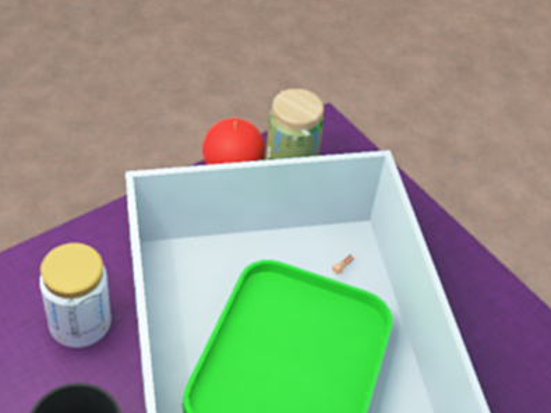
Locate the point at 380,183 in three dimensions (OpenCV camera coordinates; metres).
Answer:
(0.122, -0.027, 1.023)

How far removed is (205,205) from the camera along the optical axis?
1001 mm

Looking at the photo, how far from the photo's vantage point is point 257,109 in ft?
7.38

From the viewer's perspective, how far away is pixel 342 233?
106.3 centimetres

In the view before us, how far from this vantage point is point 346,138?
1175 mm

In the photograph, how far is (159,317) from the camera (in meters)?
0.96

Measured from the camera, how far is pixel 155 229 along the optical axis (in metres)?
1.02

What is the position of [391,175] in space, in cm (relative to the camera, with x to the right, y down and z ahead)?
(12.9, -3.5, 97.9)

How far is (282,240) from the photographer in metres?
1.05

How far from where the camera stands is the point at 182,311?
0.97 meters

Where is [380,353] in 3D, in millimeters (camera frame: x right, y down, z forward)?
(108, 152, 916)

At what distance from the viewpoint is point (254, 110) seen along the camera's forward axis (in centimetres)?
224.4
